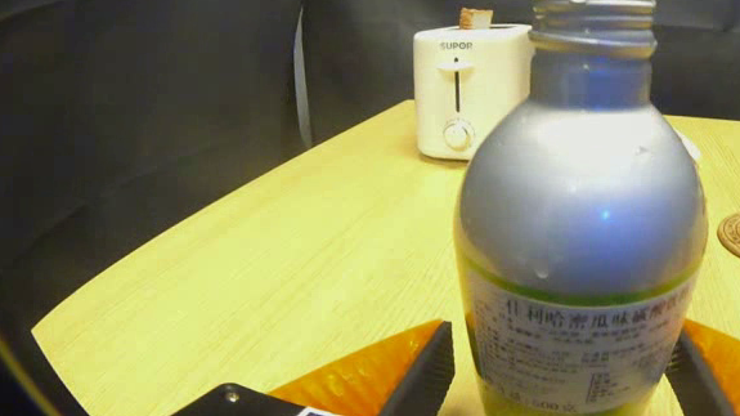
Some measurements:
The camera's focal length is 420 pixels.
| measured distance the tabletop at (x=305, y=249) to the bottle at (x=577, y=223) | 28.9 cm |
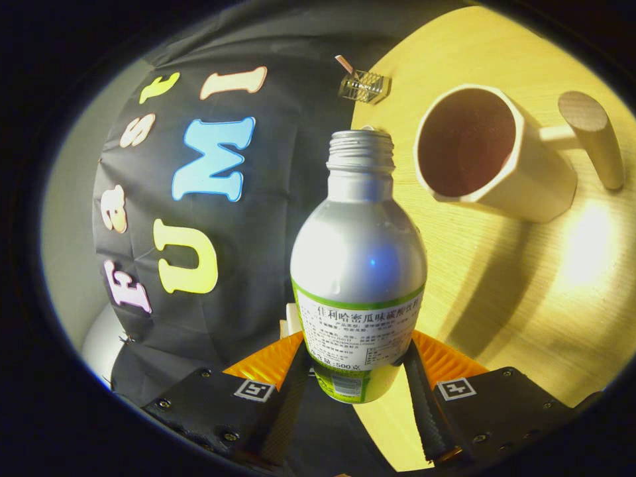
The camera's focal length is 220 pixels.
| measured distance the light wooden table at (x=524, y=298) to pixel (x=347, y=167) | 20.9 cm |
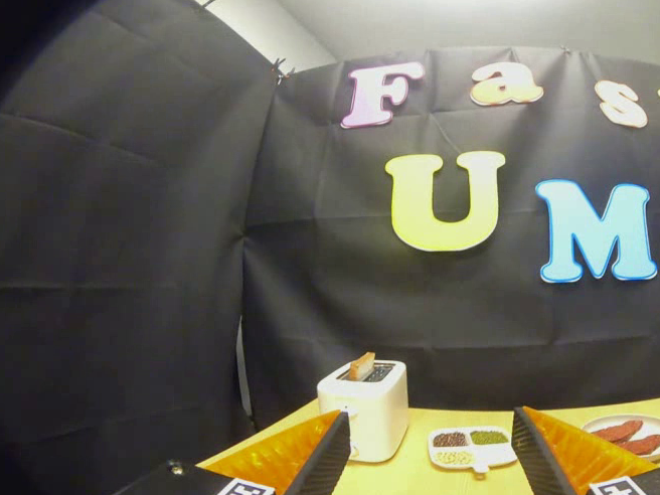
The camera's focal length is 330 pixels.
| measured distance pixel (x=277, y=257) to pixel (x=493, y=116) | 79.0 cm |
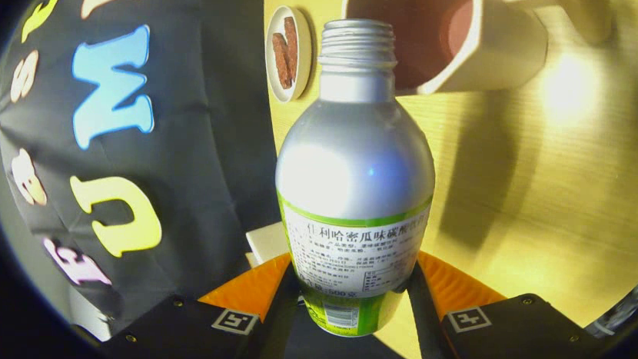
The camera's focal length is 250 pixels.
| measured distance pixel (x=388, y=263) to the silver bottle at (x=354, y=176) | 4.7 cm |
